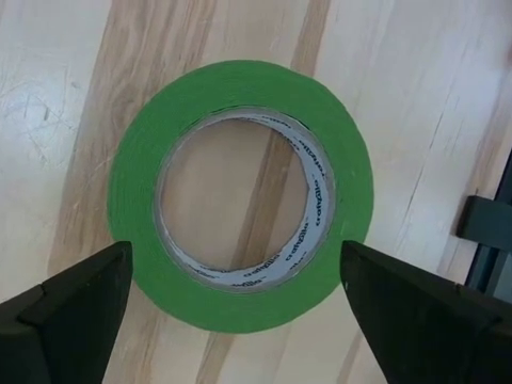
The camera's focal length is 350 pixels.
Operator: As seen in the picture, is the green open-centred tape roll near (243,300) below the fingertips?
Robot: yes
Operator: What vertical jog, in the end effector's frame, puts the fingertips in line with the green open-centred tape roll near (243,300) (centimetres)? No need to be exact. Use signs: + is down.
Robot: 6
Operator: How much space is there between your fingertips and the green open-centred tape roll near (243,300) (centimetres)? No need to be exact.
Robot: 8
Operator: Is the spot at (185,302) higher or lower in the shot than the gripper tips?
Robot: lower
